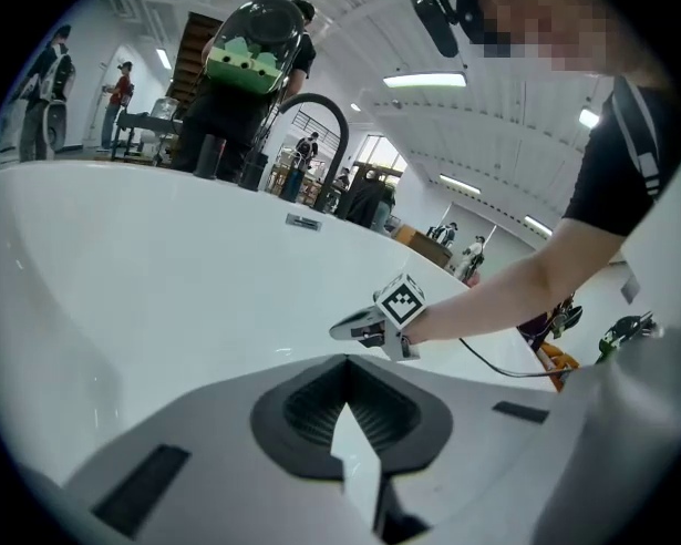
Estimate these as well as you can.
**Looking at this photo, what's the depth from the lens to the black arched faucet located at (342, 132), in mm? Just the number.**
329

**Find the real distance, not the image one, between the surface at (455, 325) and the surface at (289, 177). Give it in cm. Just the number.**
44.4

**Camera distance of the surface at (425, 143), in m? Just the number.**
2.829

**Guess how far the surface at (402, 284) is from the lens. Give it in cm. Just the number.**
28.6

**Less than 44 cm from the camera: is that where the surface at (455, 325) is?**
Yes

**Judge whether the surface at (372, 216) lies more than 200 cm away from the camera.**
No

